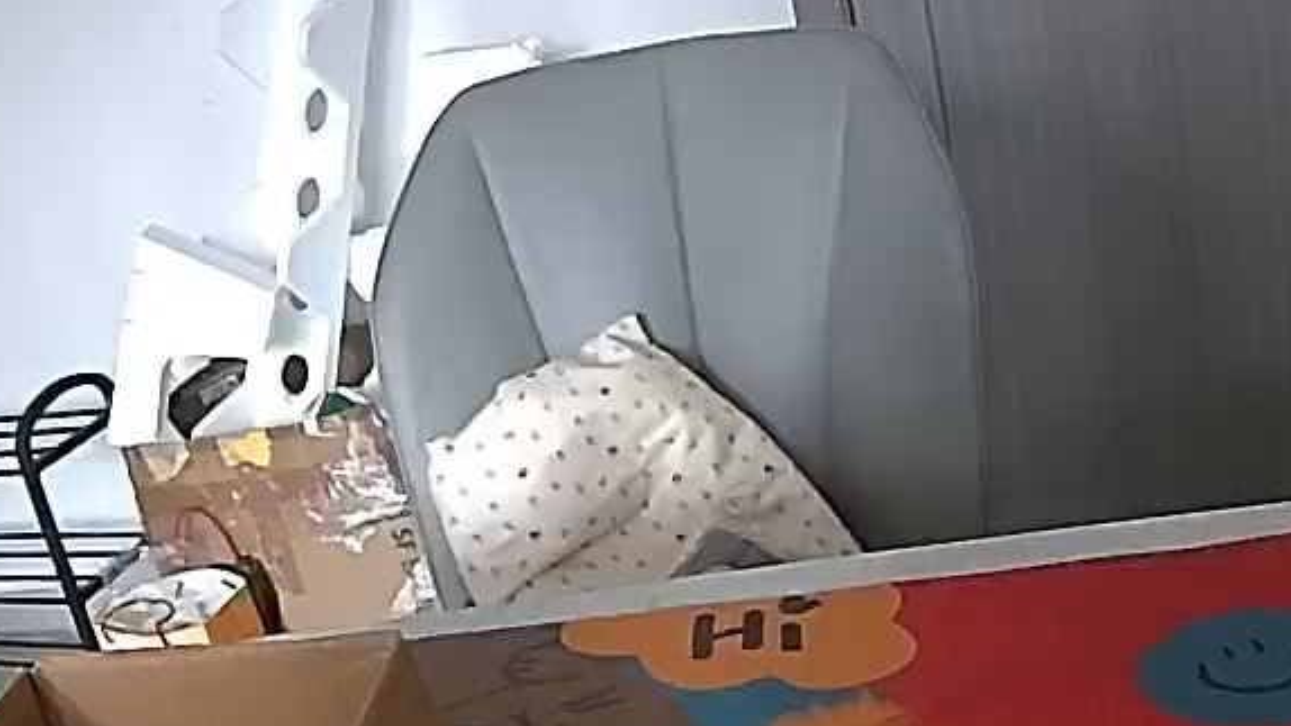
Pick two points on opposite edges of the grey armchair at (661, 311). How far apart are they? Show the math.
True span ≈ 44.9 cm
Endpoints: (376, 349), (969, 270)
Span in the image = √((969 - 376)² + (349 - 270)²) = 598 px
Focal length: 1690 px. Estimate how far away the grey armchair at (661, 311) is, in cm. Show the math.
Distance from the camera = focal length × true span / span in the image = 1690 × 44.9 / 598 = 126.9 cm
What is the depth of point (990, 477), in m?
1.192
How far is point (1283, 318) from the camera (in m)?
2.074
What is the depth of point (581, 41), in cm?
208.3
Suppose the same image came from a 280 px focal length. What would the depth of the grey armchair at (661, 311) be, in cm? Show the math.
Distance from the camera = focal length × true span / span in the image = 280 × 44.9 / 598 = 21.0 cm
